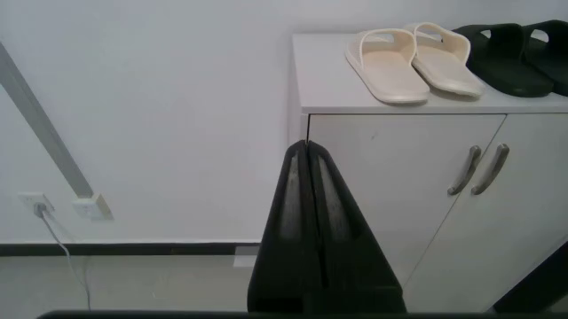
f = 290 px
Query: Pixel (93, 212) vs pixel (459, 283), which is nearer the lens?
Result: Pixel (459, 283).
Query: How far does the camera sit from pixel (497, 19)?
Result: 0.614 m.
Query: What distance separates pixel (233, 33) from the camera?
Result: 0.605 m.
